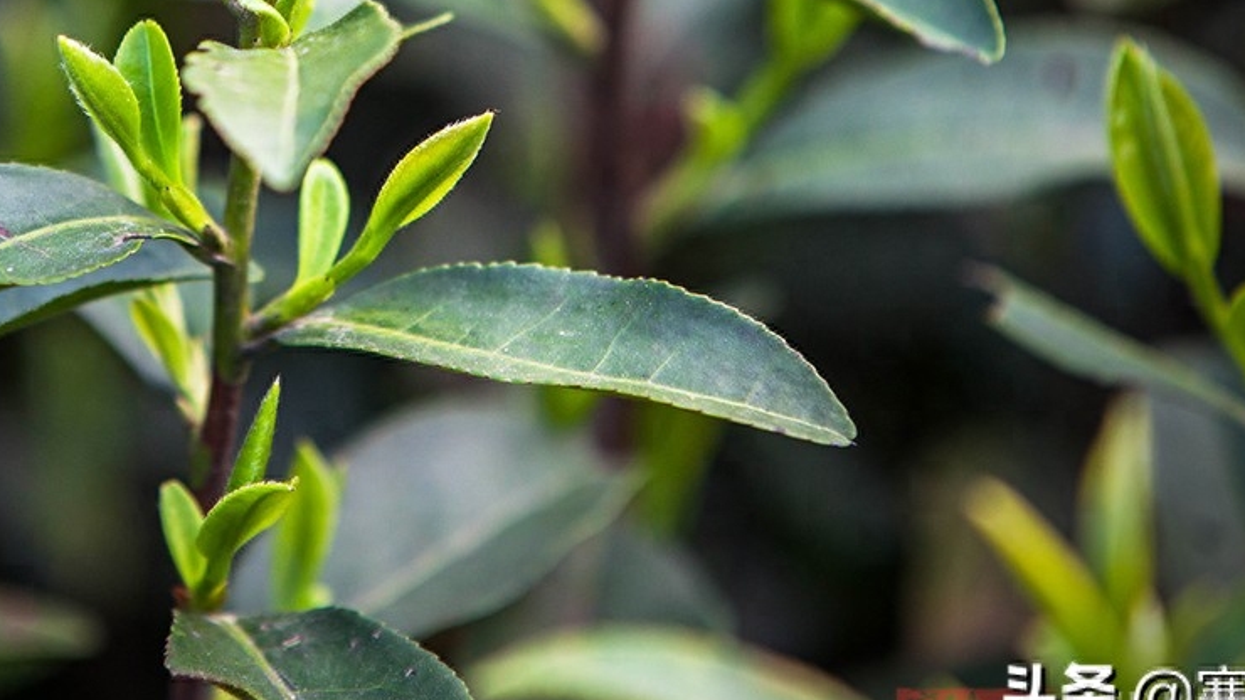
* **the dark green leaf located at (974, 128) z-depth (centimetres):** 38
* **the tea leaf located at (586, 342) z-depth (centimetres):** 26
* **max dimension of the tea leaf located at (586, 342) (centimetres):** 5
